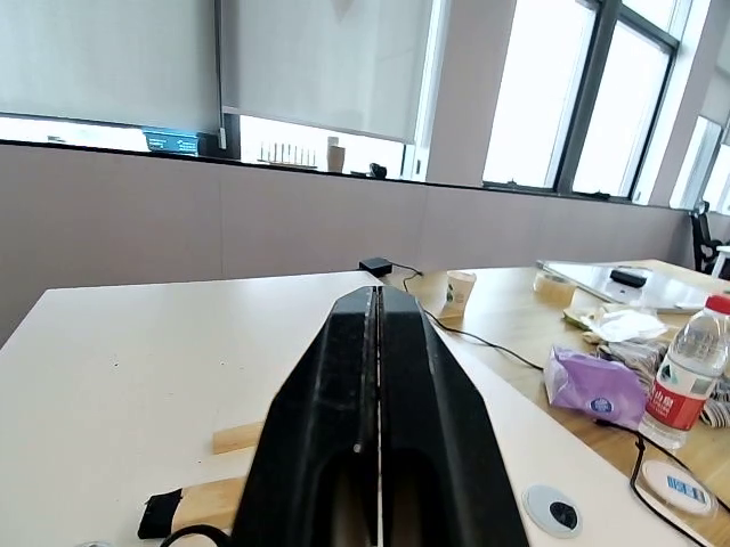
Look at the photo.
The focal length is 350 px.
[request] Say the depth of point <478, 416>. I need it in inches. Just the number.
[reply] 2.4
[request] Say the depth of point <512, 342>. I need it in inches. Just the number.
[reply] 27.0
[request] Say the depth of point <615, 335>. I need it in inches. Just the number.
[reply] 26.7
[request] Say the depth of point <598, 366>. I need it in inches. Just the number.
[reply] 20.8
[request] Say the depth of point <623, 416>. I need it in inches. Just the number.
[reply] 19.4
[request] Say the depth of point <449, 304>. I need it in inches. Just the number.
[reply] 32.3
